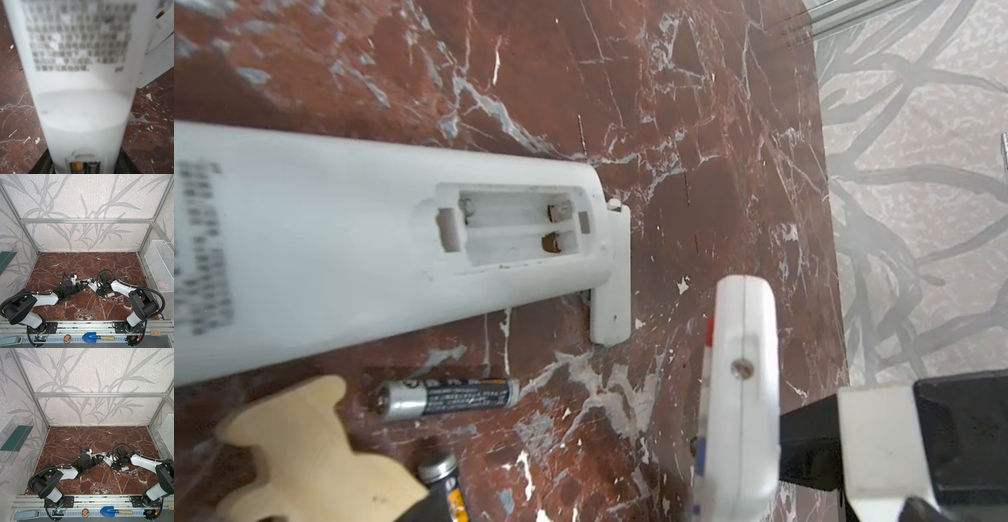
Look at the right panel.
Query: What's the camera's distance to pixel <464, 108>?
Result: 6.9 in
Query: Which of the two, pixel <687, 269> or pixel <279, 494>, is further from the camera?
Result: Pixel <687, 269>
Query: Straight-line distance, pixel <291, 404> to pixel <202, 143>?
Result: 2.2 in
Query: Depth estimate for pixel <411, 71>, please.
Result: 6.4 in
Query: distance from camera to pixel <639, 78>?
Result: 10.3 in
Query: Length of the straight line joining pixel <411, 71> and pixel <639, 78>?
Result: 5.4 in
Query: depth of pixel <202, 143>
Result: 4.2 in
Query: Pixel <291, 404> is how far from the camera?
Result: 4.7 in
